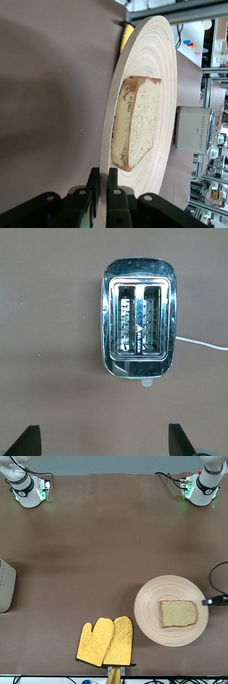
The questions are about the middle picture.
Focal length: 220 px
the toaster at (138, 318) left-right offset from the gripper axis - right 5.2 cm
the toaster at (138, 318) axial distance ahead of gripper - 29.1 cm
